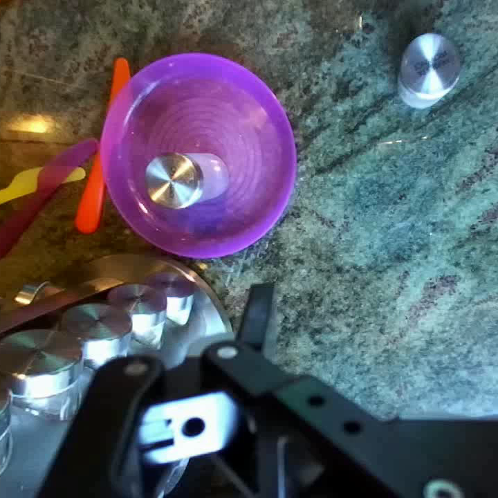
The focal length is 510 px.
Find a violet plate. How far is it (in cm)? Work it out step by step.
Location: (255, 208)
Edges: (168, 56), (229, 254)
Apparent size = √((229 − 168)² + (254 − 56)²) = 207 px
Physical size ≈ 19.0 cm
Depth = focal length × physical size ÷ apparent size = 510 × 19.0 ÷ 207 = 46.8 cm
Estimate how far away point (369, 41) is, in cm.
45.5
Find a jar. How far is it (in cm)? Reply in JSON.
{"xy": [176, 180], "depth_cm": 40.1}
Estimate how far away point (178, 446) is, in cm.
11.4
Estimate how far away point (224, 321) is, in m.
0.500
